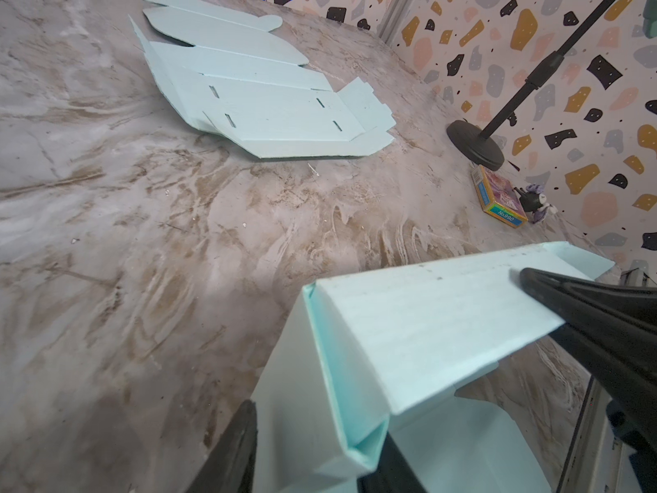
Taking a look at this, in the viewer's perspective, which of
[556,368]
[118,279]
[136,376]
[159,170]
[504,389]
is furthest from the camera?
[556,368]

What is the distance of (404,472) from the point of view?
63mm

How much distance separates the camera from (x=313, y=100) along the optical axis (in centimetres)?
37.1

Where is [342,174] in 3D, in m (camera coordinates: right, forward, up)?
(0.013, 0.308, 0.072)

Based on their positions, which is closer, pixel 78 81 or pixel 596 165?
pixel 78 81

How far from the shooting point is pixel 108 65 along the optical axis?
0.240 m

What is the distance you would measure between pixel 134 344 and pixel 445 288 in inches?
5.87

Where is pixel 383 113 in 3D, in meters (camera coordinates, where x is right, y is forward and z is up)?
(0.072, 0.387, 0.166)

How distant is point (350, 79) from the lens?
1.571 feet

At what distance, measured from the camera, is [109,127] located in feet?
0.664

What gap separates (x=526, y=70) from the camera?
61.2cm

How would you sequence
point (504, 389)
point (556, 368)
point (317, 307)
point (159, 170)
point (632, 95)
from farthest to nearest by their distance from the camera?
point (632, 95) > point (556, 368) > point (504, 389) > point (159, 170) > point (317, 307)

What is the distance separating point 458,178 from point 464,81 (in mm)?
377

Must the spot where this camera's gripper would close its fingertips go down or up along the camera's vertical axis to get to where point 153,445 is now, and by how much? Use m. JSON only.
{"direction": "down", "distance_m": 0.030}

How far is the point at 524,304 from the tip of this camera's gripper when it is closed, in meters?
0.089

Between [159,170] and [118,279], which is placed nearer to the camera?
[118,279]

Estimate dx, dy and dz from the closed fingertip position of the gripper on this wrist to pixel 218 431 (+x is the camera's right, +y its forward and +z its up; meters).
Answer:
(-0.046, 0.040, -0.032)

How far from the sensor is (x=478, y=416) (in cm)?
20.9

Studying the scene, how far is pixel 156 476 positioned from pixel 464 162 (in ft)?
1.727

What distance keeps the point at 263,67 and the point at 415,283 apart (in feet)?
1.188

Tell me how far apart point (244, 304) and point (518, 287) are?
143 mm

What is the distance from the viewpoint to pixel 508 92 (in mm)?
636

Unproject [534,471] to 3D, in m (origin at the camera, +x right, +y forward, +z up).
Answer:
(0.143, 0.202, -0.147)

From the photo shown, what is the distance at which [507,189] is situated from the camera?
446 millimetres

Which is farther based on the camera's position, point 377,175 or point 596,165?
point 596,165

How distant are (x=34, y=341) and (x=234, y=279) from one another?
10.1 centimetres

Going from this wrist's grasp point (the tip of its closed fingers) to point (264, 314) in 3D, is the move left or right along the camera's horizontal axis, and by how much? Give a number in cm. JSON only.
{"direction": "left", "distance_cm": 3.3}
